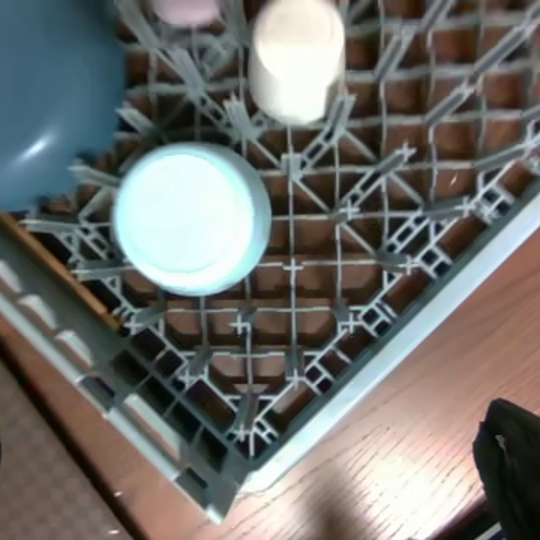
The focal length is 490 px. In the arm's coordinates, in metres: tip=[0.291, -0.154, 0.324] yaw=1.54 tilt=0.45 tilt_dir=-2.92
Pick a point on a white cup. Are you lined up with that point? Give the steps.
White cup: at (192, 204)
Going straight down, the gripper lands at: (275, 312)
Offset right in the picture: about -0.054 m
Offset up in the picture: about 0.079 m
Picture right, in the arm's axes = (cos(yaw), sin(yaw)) = (cos(1.54), sin(1.54)) = (0.031, 1.000)
Picture up, in the arm's axes = (-sin(yaw), cos(yaw)) = (-1.000, 0.031)
Move = offset right * picture right + offset up * picture up = -0.054 * (0.031, 1.000) + 0.079 * (-1.000, 0.031) = (-0.081, -0.052) m
Goal = tip + move = (0.291, -0.154) + (-0.081, -0.052) = (0.210, -0.206) m
Length of the move = sqrt((-0.081)^2 + (-0.052)^2) = 0.096 m
Lined up (within 0.02 m)? 0.096 >= 0.02, so no
